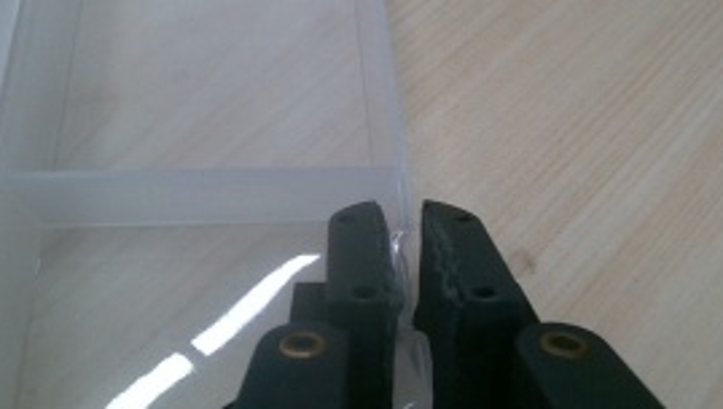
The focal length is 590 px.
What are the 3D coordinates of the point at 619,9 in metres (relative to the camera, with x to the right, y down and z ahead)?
(0.070, -0.053, 0.160)

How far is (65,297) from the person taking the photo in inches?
4.20

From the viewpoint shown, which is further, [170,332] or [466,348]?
[170,332]

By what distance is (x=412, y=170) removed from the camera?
12.8 cm

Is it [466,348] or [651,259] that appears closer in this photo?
[466,348]

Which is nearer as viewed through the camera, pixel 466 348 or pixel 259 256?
pixel 466 348

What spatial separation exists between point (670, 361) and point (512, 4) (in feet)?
0.313

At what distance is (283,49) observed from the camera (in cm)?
13.9

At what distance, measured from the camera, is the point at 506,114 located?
5.48 inches

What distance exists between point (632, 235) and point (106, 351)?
0.361ft

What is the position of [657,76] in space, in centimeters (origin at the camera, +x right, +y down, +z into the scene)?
(7.5, -3.2, 15.1)

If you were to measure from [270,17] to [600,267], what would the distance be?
0.314 feet

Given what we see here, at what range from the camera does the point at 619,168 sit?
0.136 meters

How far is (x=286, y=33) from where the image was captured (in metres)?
0.142

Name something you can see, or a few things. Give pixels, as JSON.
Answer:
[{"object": "clear plastic box", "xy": [181, 95]}]

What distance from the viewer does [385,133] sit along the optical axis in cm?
13.0

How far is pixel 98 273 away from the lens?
109 millimetres
